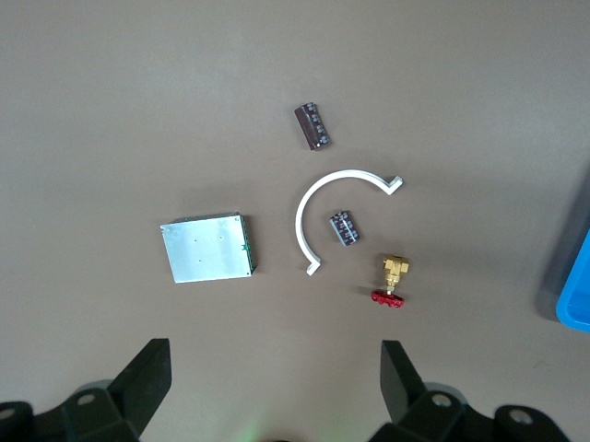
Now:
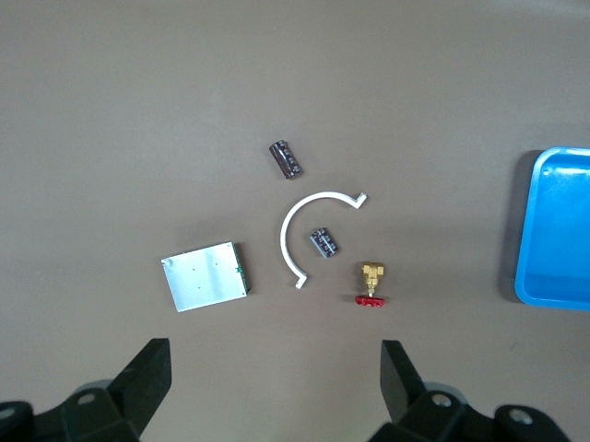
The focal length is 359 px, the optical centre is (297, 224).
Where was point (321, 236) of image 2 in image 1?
[343, 221]
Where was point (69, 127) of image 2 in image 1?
[63, 58]
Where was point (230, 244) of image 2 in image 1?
[238, 218]
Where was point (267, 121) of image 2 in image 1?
[296, 76]
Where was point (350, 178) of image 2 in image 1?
[386, 157]
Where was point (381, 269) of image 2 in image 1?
[405, 266]
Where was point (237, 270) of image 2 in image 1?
[243, 247]
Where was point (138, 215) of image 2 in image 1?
[139, 171]
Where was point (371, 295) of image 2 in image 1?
[389, 292]
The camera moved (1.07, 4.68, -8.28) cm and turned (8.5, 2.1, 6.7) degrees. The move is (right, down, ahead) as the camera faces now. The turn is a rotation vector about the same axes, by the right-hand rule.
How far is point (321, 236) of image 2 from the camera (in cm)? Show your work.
Same point in image 1: (343, 221)
Lens distortion: small
With the camera's turn undone = (343, 221) rotated by (-8.5, -2.1, -6.7) degrees = (332, 270)
Parallax in y = 270 − 236 = 34 px
Pixels from centre = 270 − 224 = 46 px
Depth = (focal length × move down − pixels from centre × move ahead) ÷ parallax = (359 × 4.68 − 46 × (-8.28)) ÷ 34 = (1680.12 − (-380.88)) ÷ 34 = 2061 ÷ 34 = 60.6 cm
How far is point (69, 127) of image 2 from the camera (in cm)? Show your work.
Same point in image 1: (63, 58)
Lens distortion: small
With the camera's turn undone = (63, 58) rotated by (-8.5, -2.1, -6.7) degrees = (42, 143)
Parallax in x = 42 − 69 = -27 px
Pixels from centre = 42 − 297 = -255 px
Depth = (focal length × move right − pixels from centre × move ahead) ÷ parallax = (359 × 1.07 − (-255) × (-8.28)) ÷ (-27) = (384.13 − 2111.4) ÷ (-27) = -1727.27 ÷ (-27) = 64.0 cm
